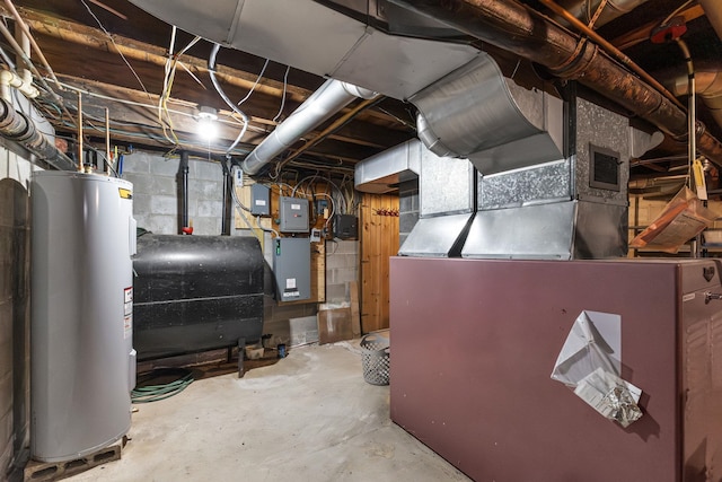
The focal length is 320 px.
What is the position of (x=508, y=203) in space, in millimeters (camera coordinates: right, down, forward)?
(838, -212, 1817)

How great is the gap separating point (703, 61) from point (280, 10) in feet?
7.07

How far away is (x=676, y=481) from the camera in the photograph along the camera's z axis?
105 cm

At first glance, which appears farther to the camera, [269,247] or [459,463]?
[269,247]

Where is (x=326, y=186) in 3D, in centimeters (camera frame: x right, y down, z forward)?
(-45, -70, 414)

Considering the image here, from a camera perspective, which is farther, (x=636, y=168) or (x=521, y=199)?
(x=636, y=168)

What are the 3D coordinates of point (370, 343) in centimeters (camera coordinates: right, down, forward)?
(9, 100, 311)

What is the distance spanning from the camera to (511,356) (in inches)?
59.6

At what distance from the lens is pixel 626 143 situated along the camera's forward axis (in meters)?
1.82

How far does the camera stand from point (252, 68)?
5.98ft

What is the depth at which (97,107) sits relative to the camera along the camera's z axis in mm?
2328

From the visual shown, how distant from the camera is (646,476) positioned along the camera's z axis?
1.10 m

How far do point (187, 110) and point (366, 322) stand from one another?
10.6ft

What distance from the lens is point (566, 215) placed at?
4.96ft

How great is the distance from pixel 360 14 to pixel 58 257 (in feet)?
6.41

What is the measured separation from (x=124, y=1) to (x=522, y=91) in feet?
5.95

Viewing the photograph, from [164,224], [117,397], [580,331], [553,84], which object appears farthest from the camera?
[164,224]

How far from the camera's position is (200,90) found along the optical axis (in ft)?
7.13

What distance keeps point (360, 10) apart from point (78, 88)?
193cm

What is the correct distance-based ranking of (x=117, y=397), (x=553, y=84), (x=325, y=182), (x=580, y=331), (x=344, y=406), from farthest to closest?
(x=325, y=182) > (x=344, y=406) > (x=117, y=397) > (x=553, y=84) > (x=580, y=331)

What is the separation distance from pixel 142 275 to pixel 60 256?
2.74 feet

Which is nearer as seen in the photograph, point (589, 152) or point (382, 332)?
point (589, 152)

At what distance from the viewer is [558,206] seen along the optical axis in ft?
5.14
